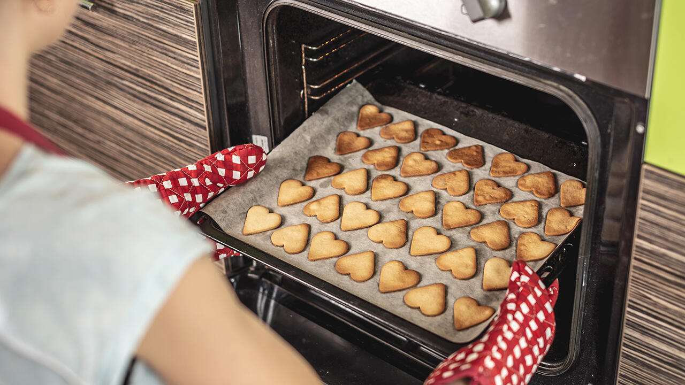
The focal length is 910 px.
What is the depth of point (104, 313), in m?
0.716
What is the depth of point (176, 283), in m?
0.719
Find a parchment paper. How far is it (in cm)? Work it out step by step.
Location: (388, 210)
Opposite edges: (227, 191), (542, 262)
Apparent span = √((542 − 227)² + (262 − 191)²) = 323 px
Physical span ≈ 41.6 cm
Depth = focal length × physical span ÷ apparent span = 910 × 41.6 ÷ 323 = 117.2 cm
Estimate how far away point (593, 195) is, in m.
0.949
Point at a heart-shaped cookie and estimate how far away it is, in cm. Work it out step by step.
Location: (427, 299)
Opposite edges: (404, 298), (444, 300)
Apparent span = √((444 − 404)² + (300 − 298)²) = 40 px
Physical span ≈ 4.6 cm
Depth = focal length × physical span ÷ apparent span = 910 × 4.6 ÷ 40 = 104.7 cm
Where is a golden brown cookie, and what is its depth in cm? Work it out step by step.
Location: (492, 234)
Opposite edges: (471, 231), (508, 237)
Apparent span = √((508 − 471)² + (237 − 231)²) = 37 px
Physical span ≈ 4.7 cm
Depth = focal length × physical span ÷ apparent span = 910 × 4.7 ÷ 37 = 115.6 cm
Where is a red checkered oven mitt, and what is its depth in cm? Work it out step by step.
Location: (206, 180)
Opposite edges: (161, 199), (265, 155)
Apparent span = √((265 − 161)² + (199 − 155)²) = 113 px
Physical span ≈ 14.0 cm
Depth = focal length × physical span ÷ apparent span = 910 × 14.0 ÷ 113 = 112.7 cm
